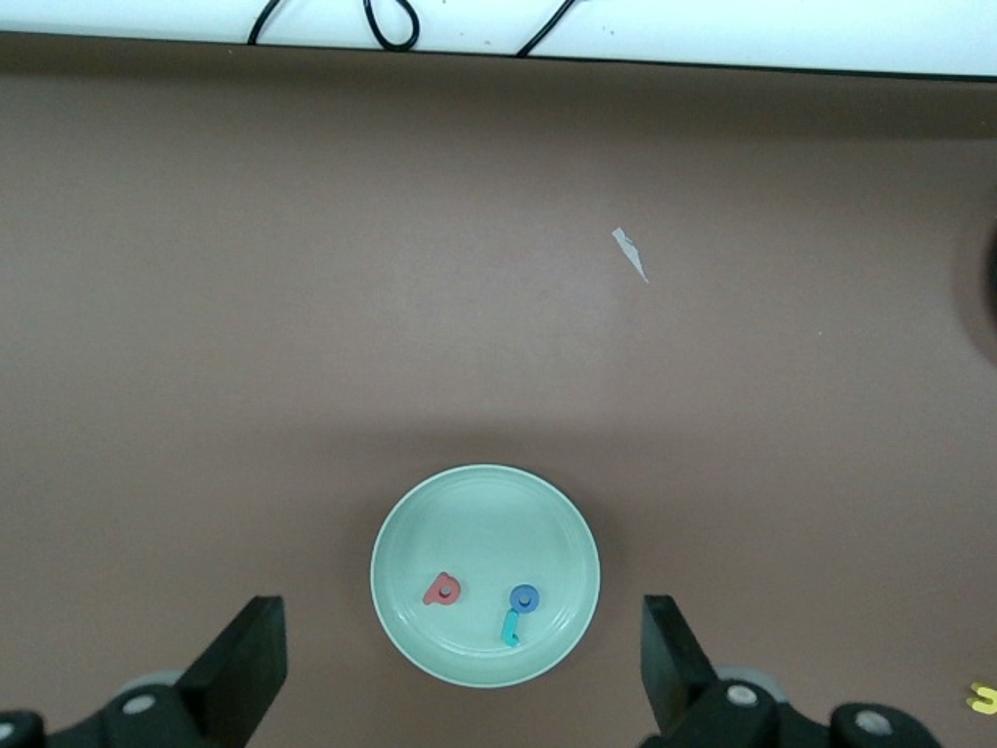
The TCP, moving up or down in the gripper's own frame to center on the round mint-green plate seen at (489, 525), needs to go 0.10 metres down.
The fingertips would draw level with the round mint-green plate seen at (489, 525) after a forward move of 0.37 metres.
